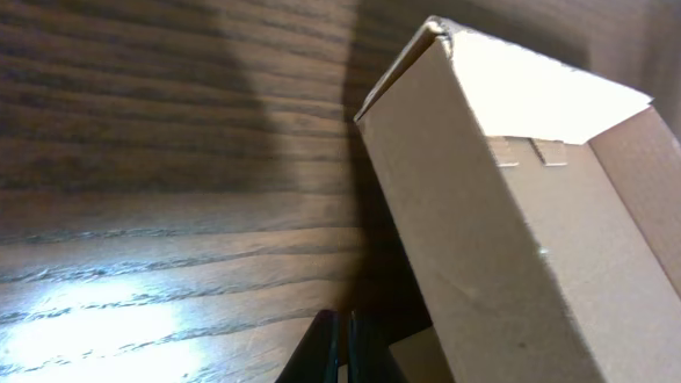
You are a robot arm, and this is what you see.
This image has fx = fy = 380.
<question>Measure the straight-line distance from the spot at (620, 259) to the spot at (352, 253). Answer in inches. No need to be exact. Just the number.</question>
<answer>5</answer>
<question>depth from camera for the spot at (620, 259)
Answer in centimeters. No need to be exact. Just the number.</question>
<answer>19</answer>
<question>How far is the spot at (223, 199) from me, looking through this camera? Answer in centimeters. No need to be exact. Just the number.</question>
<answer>11</answer>
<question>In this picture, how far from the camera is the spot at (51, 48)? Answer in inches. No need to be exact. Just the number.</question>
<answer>3</answer>
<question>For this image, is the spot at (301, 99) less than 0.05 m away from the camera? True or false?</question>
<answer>False.</answer>
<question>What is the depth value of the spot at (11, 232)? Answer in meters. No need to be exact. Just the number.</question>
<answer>0.08</answer>
